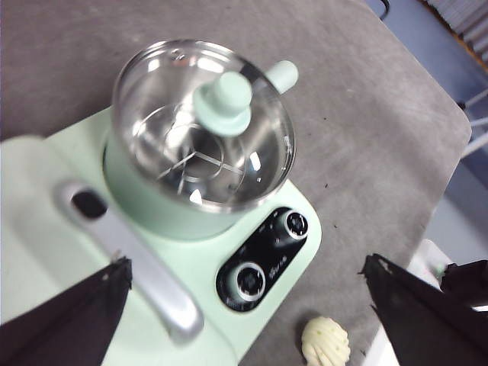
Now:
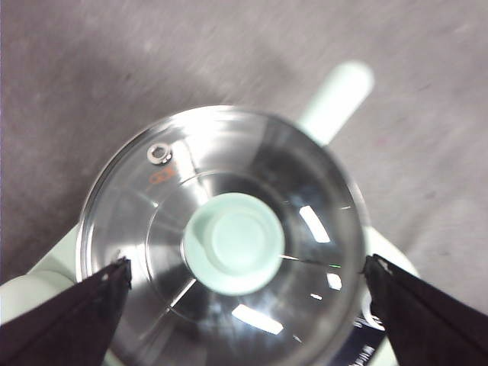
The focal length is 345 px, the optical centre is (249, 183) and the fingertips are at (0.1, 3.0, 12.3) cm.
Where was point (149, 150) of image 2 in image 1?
[171, 51]
